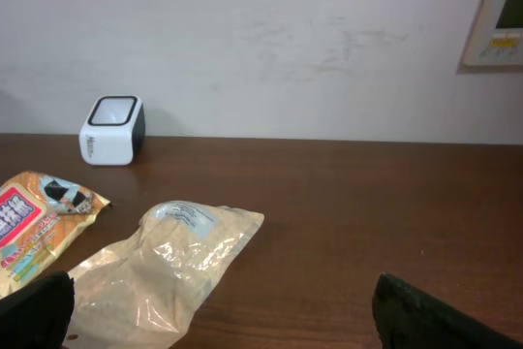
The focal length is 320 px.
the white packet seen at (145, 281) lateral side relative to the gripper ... Left
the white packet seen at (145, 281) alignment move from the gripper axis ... Left 65 mm, down 121 mm
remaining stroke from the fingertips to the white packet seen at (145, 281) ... 130 mm
